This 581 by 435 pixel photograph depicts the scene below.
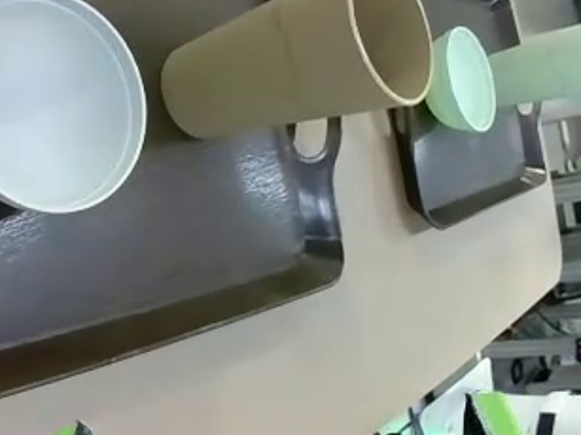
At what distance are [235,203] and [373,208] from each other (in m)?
0.223

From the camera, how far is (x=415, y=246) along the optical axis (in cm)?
80.1

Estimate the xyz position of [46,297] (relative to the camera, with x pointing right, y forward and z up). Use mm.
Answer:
(-144, 387, -49)

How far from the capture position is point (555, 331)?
2.450 metres

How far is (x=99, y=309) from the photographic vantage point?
42.1 centimetres

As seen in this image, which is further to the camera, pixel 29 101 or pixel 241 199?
pixel 241 199

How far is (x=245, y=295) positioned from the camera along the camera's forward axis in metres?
0.526

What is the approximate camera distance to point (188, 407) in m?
0.489

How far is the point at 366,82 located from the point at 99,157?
0.158 meters

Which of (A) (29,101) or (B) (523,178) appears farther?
(B) (523,178)

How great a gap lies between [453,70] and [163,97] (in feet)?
1.236

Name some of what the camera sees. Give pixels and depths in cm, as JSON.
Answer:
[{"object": "white bowl", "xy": [42, 97], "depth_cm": 36.7}, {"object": "brown tumbler", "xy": [296, 59], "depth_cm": 39.3}]

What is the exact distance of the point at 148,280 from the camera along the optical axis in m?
0.460

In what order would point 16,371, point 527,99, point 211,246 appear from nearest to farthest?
point 16,371
point 211,246
point 527,99

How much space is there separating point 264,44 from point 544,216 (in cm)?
83.2

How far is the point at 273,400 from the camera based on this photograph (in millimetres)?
579

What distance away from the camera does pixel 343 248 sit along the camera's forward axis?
614mm

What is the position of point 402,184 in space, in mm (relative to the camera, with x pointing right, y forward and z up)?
(129, 782, 37)
